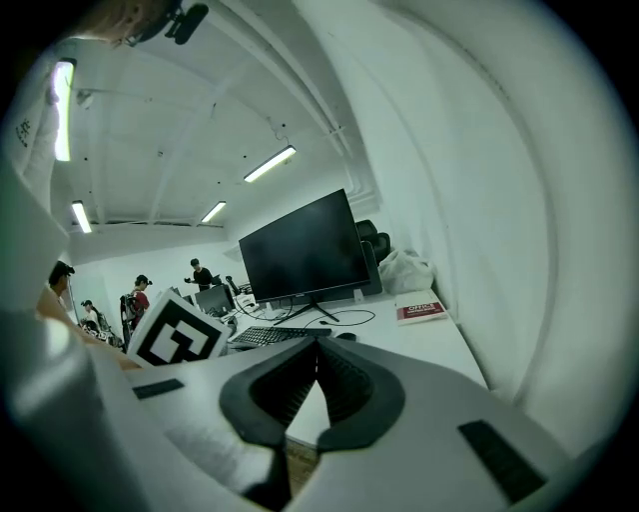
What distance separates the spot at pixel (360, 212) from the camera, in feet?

approximately 9 ft

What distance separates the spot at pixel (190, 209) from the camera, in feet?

approximately 10 ft

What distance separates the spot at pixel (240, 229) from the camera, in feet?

approximately 13 ft

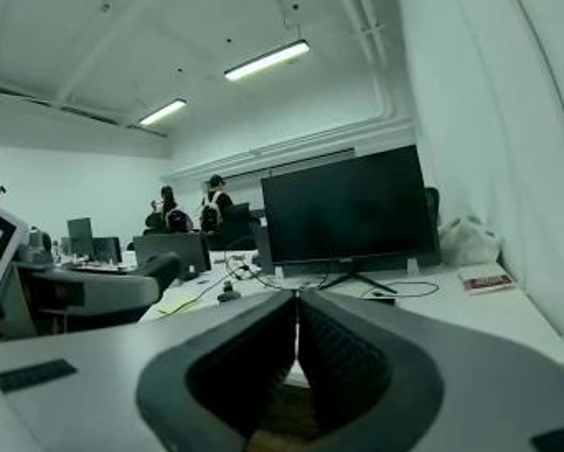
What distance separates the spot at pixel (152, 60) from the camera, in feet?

approximately 8 ft

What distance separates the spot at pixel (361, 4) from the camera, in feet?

approximately 5 ft

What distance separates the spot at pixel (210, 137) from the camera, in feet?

approximately 13 ft

